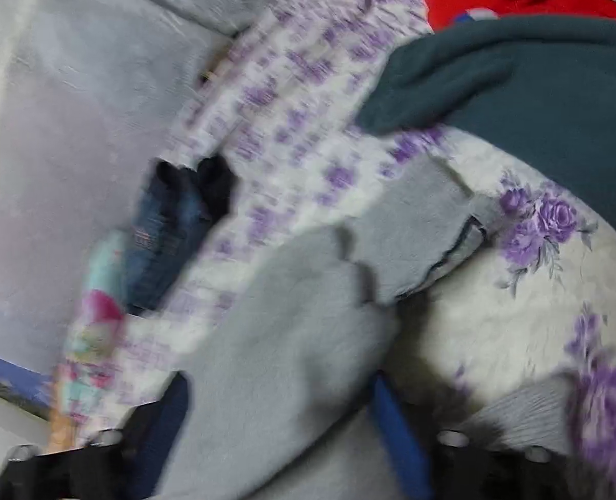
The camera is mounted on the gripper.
Is point (214,136) nearer than 28 cm to the camera or not? (Y/N) -> N
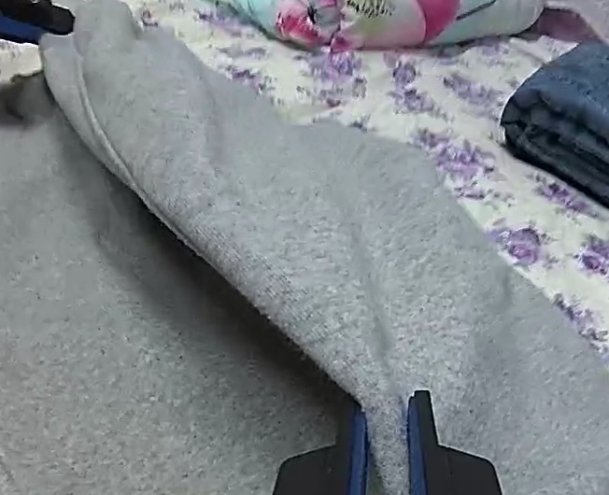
Is point (198,279) nearer than 10 cm to the camera or not? (Y/N) -> N
